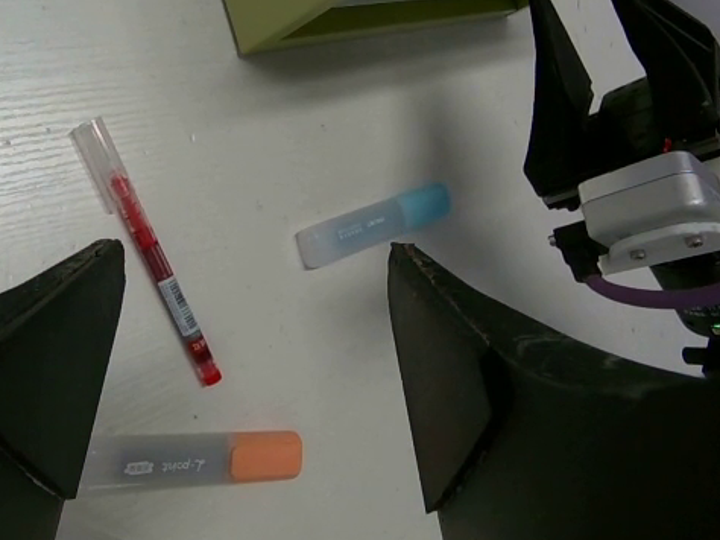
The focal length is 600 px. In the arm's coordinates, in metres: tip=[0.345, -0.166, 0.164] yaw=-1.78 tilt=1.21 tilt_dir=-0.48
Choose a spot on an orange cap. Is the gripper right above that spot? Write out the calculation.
Orange cap: pixel (266, 455)
Spot straight below the gripper: (75, 289)
Error right in the image: about 0.097 m
Error up in the image: about -0.078 m
Image right, in the arm's axes = (cos(yaw), sin(yaw)) = (cos(-1.78), sin(-1.78)) = (-0.208, -0.978)
Image up, in the arm's axes = (-sin(yaw), cos(yaw)) = (0.978, -0.208)
Move = error right * image right + error up * image up = 0.097 * (-0.208, -0.978) + (-0.078) * (0.978, -0.208) = (-0.096, -0.079) m
New position = tip + move = (0.345, -0.166) + (-0.096, -0.079) = (0.249, -0.245) m
Distance to move = sqrt((-0.096)^2 + (-0.079)^2) = 0.124 m
Lined up (within 0.02 m)? 0.124 >= 0.02, so no
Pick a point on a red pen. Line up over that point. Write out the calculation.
Red pen: pixel (91, 137)
Spot straight below the gripper: (75, 289)
Error right in the image: about 0.000 m
Error up in the image: about 0.071 m
Image right, in the arm's axes = (cos(yaw), sin(yaw)) = (cos(-1.78), sin(-1.78)) = (-0.208, -0.978)
Image up, in the arm's axes = (-sin(yaw), cos(yaw)) = (0.978, -0.208)
Move = error right * image right + error up * image up = 0.000 * (-0.208, -0.978) + 0.071 * (0.978, -0.208) = (0.069, -0.015) m
New position = tip + move = (0.345, -0.166) + (0.069, -0.015) = (0.414, -0.181) m
Distance to move = sqrt(0.069^2 + (-0.015)^2) = 0.071 m
Already lined up (within 0.02 m)? 0.071 >= 0.02, so no
